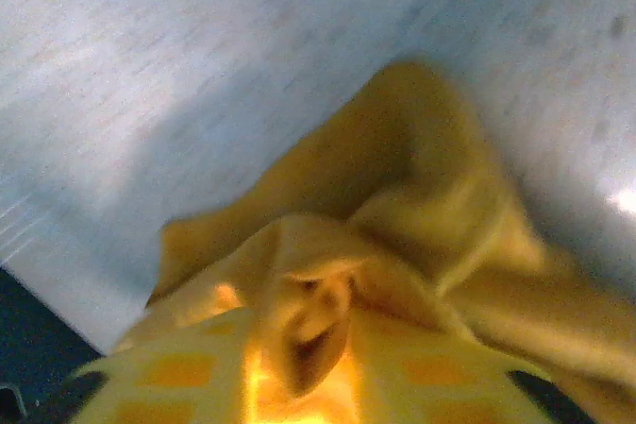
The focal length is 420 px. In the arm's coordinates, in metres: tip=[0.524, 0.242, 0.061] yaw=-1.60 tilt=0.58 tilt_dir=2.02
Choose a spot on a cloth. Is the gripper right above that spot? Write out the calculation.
Cloth: pixel (391, 216)
Spot straight below the gripper: (303, 327)
Offset right in the image ≈ 0.008 m
Offset up in the image ≈ 0.018 m
Image right, in the arm's axes = (cos(yaw), sin(yaw)) = (cos(-1.60), sin(-1.60)) = (-0.029, -1.000)
Image up, in the arm's axes = (-sin(yaw), cos(yaw)) = (1.000, -0.029)
Move = offset right × image right + offset up × image up = 0.008 × (-0.029, -1.000) + 0.018 × (1.000, -0.029) = (0.018, -0.009) m
Goal = tip + move = (0.524, 0.242) + (0.018, -0.009) = (0.542, 0.233) m
Length of the move = √(0.018² + (-0.009)²) = 0.02012 m
Lined up (within 0.02 m)? 0.02012 ≥ 0.02, so no
